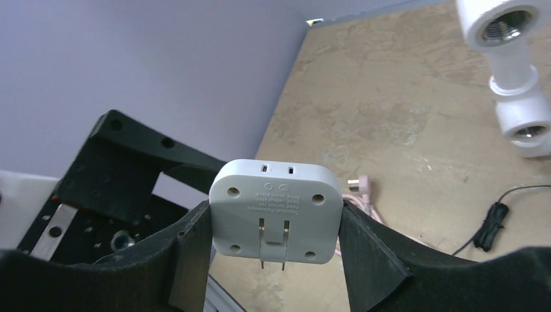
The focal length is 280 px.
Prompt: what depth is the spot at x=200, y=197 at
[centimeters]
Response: I'd say 68.7 cm.

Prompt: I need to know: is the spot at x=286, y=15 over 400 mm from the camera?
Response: Yes.

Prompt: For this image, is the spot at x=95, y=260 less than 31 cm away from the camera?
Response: Yes.

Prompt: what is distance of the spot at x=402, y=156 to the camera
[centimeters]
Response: Depth: 47.5 cm.

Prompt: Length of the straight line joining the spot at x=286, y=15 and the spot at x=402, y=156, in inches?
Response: Roughly 20.5 in in a straight line.

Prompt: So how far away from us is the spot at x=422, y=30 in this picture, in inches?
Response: Estimated at 21.1 in.

